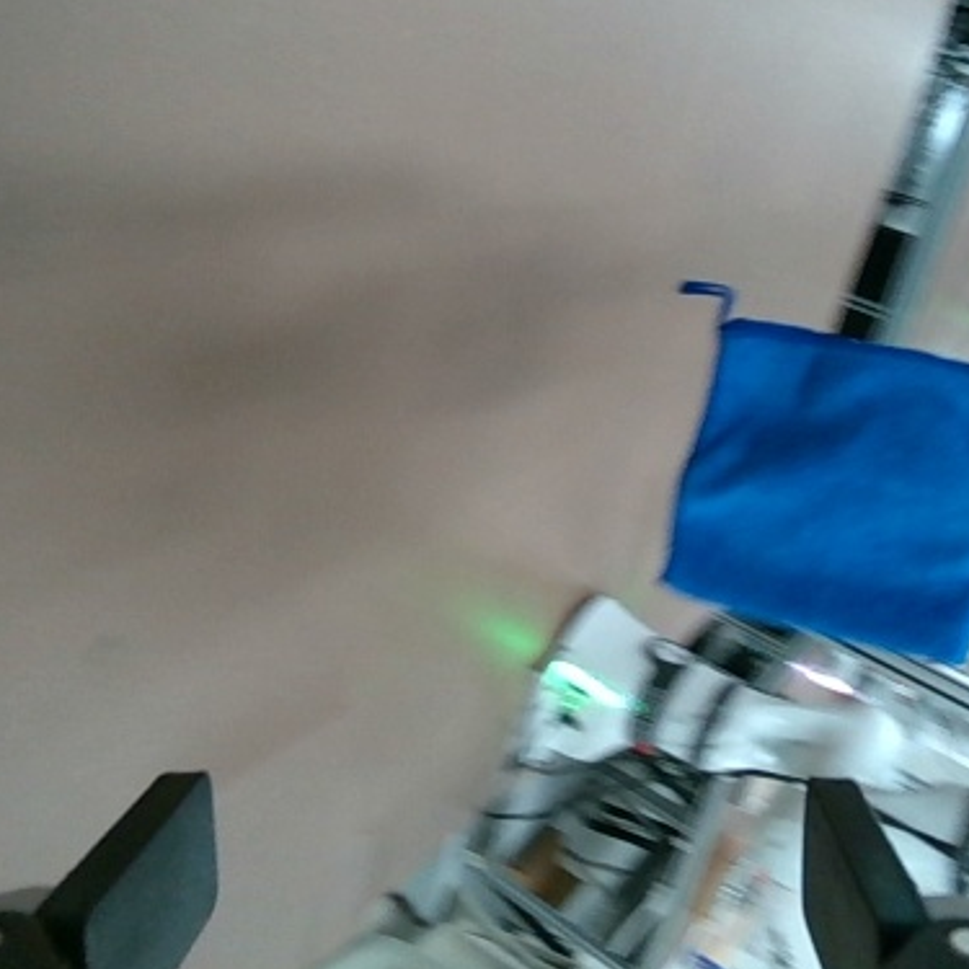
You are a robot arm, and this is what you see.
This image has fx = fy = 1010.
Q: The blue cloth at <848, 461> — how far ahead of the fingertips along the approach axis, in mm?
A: Approx. 381 mm.
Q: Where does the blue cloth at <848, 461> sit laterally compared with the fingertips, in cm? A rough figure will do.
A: Maybe 16 cm right.
